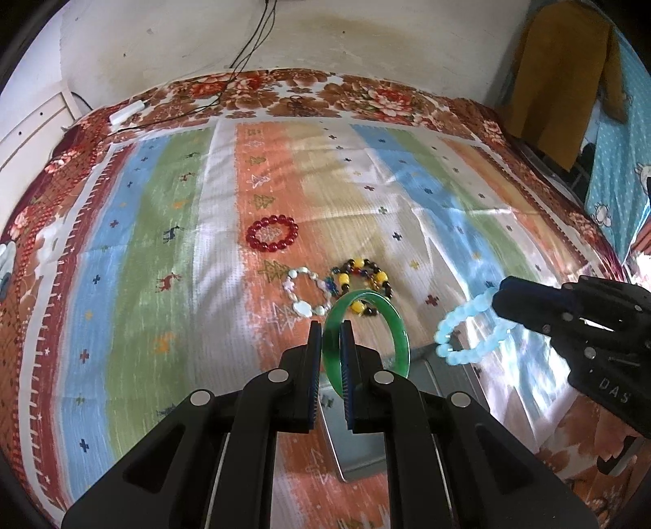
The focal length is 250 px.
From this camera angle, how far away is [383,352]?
10.27 inches

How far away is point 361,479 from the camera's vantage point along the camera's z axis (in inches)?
6.68

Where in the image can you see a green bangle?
(401, 336)

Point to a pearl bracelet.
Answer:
(307, 295)

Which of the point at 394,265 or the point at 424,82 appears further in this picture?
the point at 424,82

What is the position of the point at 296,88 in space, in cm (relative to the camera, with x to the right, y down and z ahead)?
(-11.6, -63.8, 71.3)

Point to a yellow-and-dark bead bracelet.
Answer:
(364,281)

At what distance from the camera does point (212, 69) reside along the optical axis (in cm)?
63.8

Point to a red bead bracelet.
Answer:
(271,233)

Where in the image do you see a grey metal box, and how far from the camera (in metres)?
(362, 440), 0.197 metres

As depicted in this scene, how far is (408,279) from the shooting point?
32.8 cm

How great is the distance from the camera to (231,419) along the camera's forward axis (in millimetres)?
61

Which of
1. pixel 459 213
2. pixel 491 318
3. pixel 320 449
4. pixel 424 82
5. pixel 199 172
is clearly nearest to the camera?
pixel 320 449

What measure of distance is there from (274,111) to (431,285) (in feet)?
2.133

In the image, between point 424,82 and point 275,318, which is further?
point 424,82

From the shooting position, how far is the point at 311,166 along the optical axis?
0.462 meters

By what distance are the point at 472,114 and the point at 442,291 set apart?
103.6cm

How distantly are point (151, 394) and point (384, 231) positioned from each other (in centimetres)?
37.6

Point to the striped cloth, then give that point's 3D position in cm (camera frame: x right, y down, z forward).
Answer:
(143, 244), at (-27.2, -3.5, 28.9)

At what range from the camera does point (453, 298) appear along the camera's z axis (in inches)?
12.27

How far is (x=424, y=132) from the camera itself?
0.723m

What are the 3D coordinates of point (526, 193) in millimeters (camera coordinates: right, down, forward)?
(678, -259, 635)

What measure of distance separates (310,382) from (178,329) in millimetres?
224
